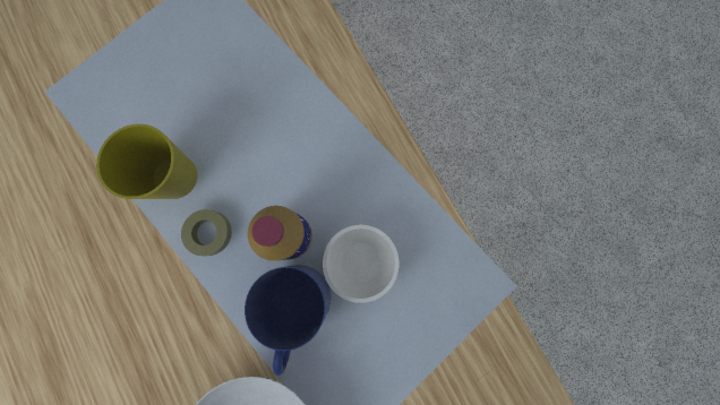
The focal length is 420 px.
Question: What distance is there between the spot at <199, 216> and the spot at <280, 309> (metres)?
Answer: 0.155 m

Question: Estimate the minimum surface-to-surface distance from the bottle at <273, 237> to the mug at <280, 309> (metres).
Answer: 0.007 m

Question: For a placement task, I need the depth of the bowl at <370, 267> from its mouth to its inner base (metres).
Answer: 0.038 m

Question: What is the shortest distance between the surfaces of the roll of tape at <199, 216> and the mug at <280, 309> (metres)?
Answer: 0.072 m

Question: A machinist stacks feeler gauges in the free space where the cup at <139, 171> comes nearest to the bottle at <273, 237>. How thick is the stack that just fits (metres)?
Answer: 0.102 m

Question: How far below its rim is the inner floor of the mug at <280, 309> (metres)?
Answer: 0.085 m

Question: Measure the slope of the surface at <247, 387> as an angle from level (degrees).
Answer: 49°

